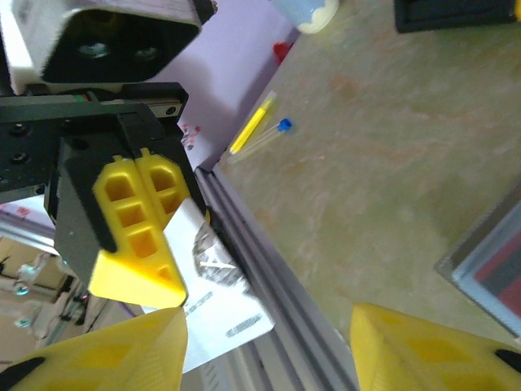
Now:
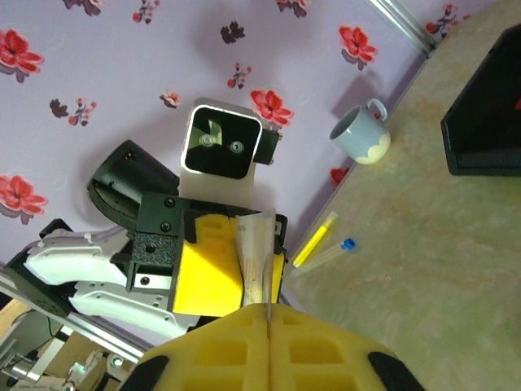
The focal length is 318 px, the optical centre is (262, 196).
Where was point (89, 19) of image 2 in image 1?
out of view
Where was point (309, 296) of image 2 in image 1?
[244, 183]
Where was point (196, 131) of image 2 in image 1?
moved
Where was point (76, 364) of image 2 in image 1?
[24, 266]
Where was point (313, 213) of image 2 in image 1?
[254, 96]
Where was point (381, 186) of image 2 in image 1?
[323, 57]
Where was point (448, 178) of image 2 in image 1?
[395, 40]
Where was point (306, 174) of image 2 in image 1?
[245, 50]
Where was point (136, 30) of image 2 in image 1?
out of view
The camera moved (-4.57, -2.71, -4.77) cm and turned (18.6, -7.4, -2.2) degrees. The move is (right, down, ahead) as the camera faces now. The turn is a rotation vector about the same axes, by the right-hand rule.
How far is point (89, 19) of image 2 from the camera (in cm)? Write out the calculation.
Match in image 1: out of view, so can't triangulate
Estimated depth ~ 67.8 cm
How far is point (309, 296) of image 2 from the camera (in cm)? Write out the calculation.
Match in image 1: (244, 183)
Lens distortion: small
Corrected for the turn = (244, 183) rotated by (-18.6, 7.4, 2.2) degrees = (284, 289)
Disparity in x = 284 - 309 = -25 px
Pixels from centre = 284 - 262 = 22 px
Depth = (focal length * move right - pixels from centre * move ahead) / disparity = (318 * (-4.57) - 22 * (-4.77)) / (-25) = (-1453.26 - (-104.94)) / (-25) = -1348.32 / (-25) = 53.9 cm
